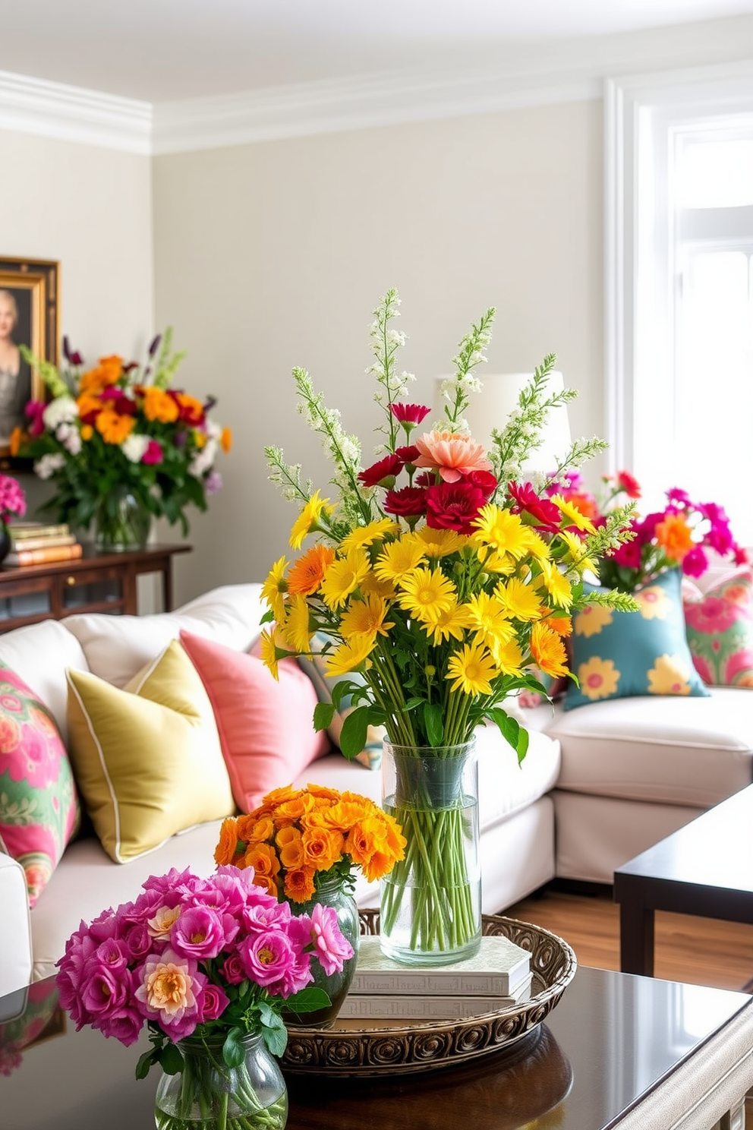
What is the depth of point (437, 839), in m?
1.619
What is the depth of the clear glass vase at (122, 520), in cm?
531.6
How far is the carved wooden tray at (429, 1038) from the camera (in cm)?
154.3
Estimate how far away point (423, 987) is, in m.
1.619
